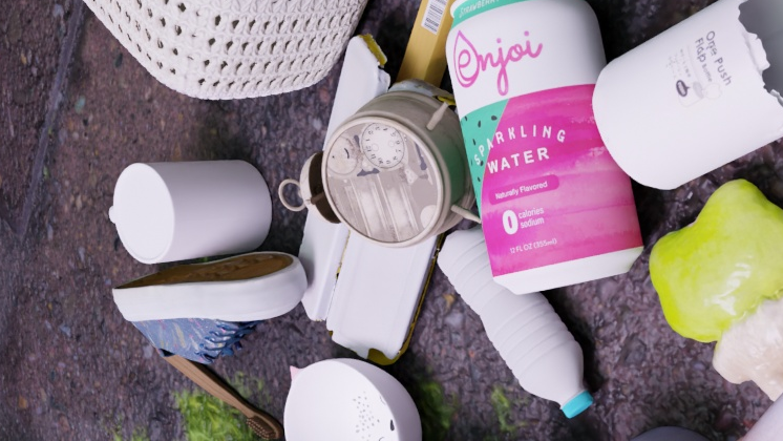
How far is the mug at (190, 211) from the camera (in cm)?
75.1
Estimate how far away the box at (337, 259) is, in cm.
66.0
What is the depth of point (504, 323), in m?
0.58
